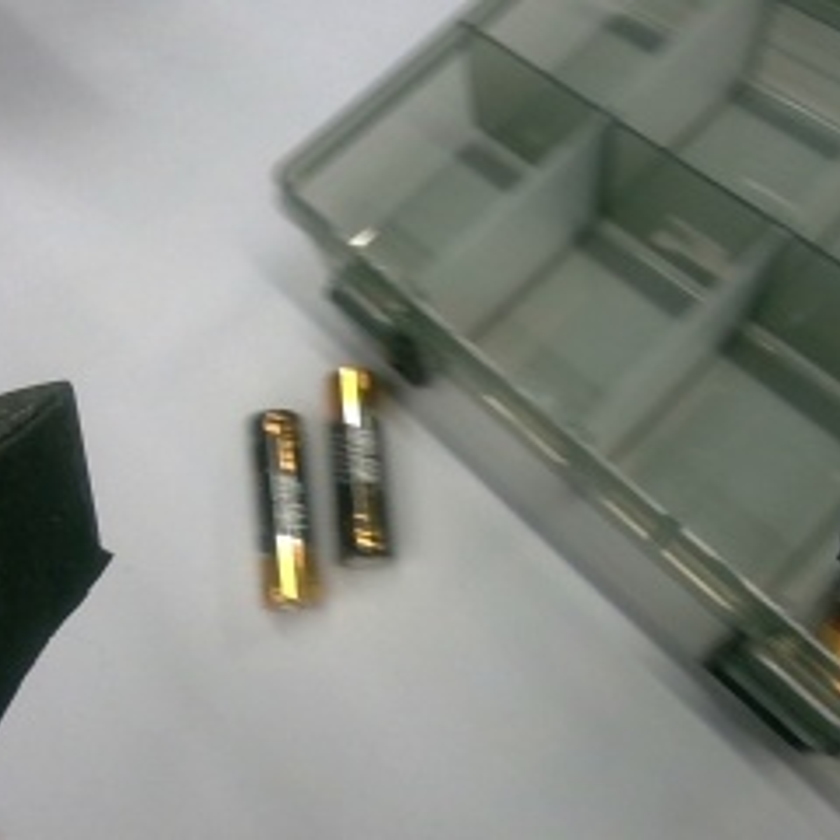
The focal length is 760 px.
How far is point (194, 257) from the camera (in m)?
0.230
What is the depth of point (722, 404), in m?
0.186
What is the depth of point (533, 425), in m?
0.158
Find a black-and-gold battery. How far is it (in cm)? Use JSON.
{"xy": [358, 467], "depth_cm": 18.3}
